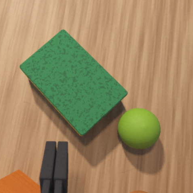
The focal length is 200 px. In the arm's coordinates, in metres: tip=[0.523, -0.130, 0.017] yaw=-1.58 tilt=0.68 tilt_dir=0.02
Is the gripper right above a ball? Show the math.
Ball: pixel (139, 128)
Where the gripper would land if lowered straight down: (65, 149)
Offset right in the image ~ 0.068 m
Offset up in the image ~ 0.022 m
Image right, in the arm's axes = (cos(yaw), sin(yaw)) = (cos(-1.58), sin(-1.58)) = (-0.009, -1.000)
Image up, in the arm's axes = (-sin(yaw), cos(yaw)) = (1.000, -0.009)
Move = offset right * image right + offset up * image up = 0.068 * (-0.009, -1.000) + 0.022 * (1.000, -0.009) = (0.021, -0.068) m
Goal = tip + move = (0.523, -0.130) + (0.021, -0.068) = (0.544, -0.198) m
Length of the move = sqrt(0.021**2 + (-0.068)**2) = 0.071 m
Lined up (within 0.02 m)? 0.071 >= 0.02, so no
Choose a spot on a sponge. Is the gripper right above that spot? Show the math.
Sponge: pixel (73, 82)
Where the gripper would land if lowered straight down: (65, 149)
Offset right in the image ~ 0.008 m
Offset up in the image ~ 0.065 m
Image right, in the arm's axes = (cos(yaw), sin(yaw)) = (cos(-1.58), sin(-1.58)) = (-0.009, -1.000)
Image up, in the arm's axes = (-sin(yaw), cos(yaw)) = (1.000, -0.009)
Move = offset right * image right + offset up * image up = 0.008 * (-0.009, -1.000) + 0.065 * (1.000, -0.009) = (0.065, -0.009) m
Goal = tip + move = (0.523, -0.130) + (0.065, -0.009) = (0.588, -0.139) m
Length of the move = sqrt(0.065**2 + (-0.009)**2) = 0.066 m
Lined up (within 0.02 m)? 0.066 >= 0.02, so no
